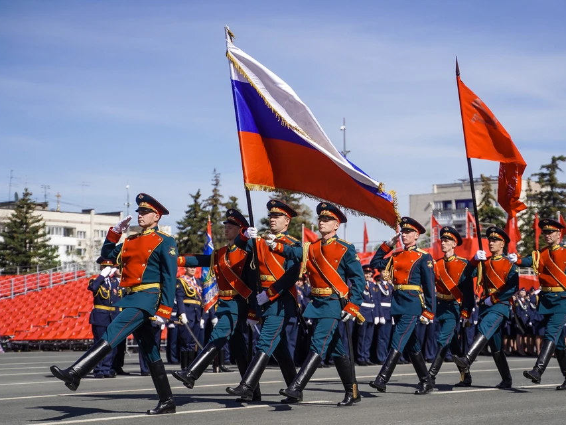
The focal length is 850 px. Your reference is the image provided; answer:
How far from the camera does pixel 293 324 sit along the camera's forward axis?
17674 millimetres

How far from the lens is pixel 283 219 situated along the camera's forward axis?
9.13 metres

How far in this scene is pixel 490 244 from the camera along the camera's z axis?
11.4 m

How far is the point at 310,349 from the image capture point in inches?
353

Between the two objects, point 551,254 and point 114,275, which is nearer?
point 551,254

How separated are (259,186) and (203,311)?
27.1ft

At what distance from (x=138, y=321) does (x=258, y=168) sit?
8.13 ft

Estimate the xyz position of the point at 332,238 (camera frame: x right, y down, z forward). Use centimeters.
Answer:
(53, 28, 924)

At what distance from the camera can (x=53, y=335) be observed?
27.2 m

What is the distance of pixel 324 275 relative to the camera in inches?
358

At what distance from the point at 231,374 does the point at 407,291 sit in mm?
4826

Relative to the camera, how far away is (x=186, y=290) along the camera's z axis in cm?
1675

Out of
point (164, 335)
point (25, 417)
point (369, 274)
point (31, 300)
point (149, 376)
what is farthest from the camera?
point (31, 300)

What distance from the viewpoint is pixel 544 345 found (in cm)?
1110

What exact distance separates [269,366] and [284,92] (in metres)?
9.14

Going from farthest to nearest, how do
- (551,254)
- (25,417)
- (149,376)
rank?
(149,376)
(551,254)
(25,417)

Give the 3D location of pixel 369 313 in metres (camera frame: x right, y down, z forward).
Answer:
(1.88, 2.17, 18.47)

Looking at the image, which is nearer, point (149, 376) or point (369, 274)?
point (149, 376)

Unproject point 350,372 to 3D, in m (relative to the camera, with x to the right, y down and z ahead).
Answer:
(0.72, 1.72, 9.14)

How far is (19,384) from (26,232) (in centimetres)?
5503

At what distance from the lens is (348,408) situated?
8895 mm

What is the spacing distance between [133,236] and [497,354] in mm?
5452

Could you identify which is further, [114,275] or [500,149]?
[114,275]
